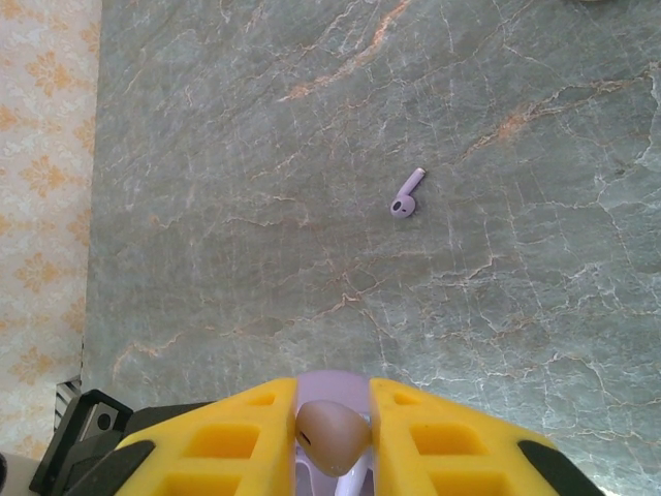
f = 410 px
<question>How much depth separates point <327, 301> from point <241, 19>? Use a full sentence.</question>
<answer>Measured from the camera, point <241, 19> sits behind point <327, 301> by 0.061 m.</answer>
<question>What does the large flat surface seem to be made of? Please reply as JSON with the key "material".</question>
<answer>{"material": "marble or marble-look stone"}</answer>
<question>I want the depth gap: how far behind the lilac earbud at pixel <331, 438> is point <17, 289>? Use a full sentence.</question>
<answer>The camera's distance to point <17, 289> is greater than its distance to the lilac earbud at pixel <331, 438> by 0.480 m.</answer>
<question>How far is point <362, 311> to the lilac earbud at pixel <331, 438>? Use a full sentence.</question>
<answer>Taking depth into account, point <362, 311> and the lilac earbud at pixel <331, 438> are 0.188 m apart.</answer>
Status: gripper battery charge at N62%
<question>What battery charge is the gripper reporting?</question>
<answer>The gripper's battery charge is reported as N62%.</answer>
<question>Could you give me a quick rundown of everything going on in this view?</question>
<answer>A lilac earbud lies on a grey-green surface with pale and rusty veins. At the bottom, a yellow gripper has a pinkish, earbud-like piece between its fingers, with a lilac rounded object behind it. Along the left edge there is a pale area with an orange floral pattern.</answer>
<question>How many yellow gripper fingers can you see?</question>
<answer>There are two yellow gripper fingers.</answer>
